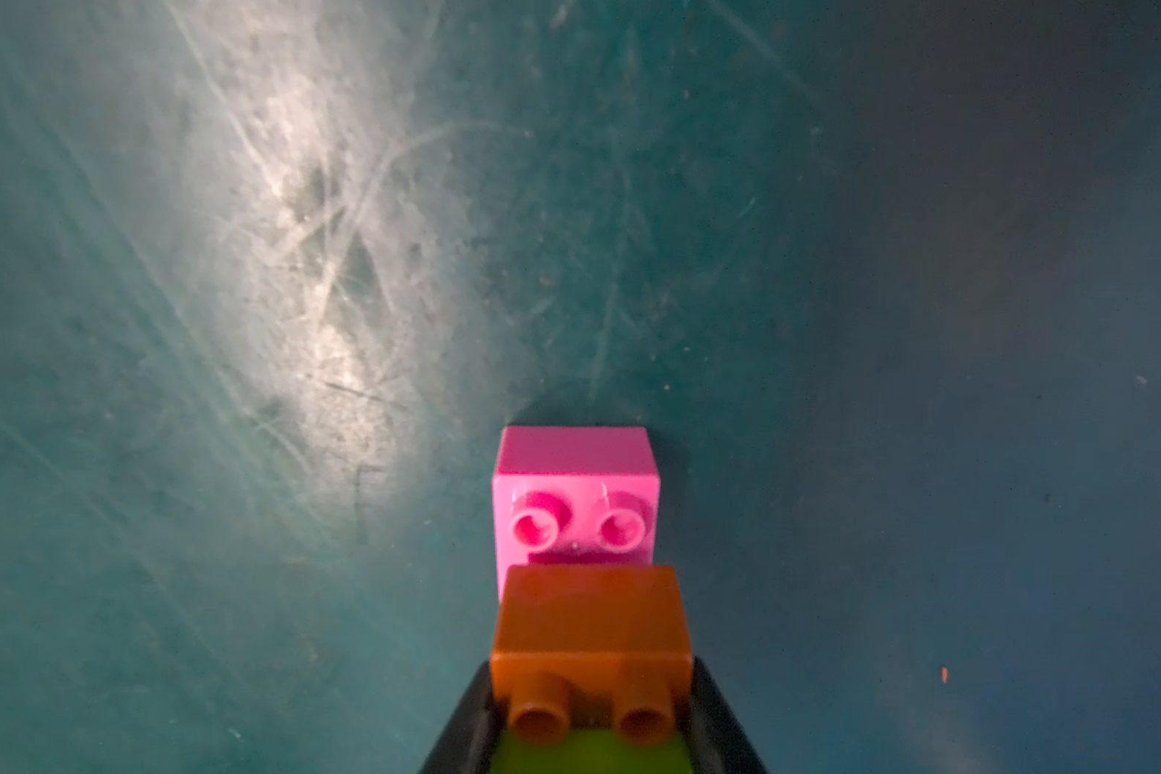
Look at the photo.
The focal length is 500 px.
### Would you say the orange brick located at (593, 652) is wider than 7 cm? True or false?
False.

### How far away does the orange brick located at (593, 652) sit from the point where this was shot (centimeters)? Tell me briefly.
7.6 cm or so.

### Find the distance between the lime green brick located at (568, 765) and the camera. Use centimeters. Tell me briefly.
Looks like 7.4 cm.

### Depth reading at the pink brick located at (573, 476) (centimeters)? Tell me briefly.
It's 9.1 cm away.

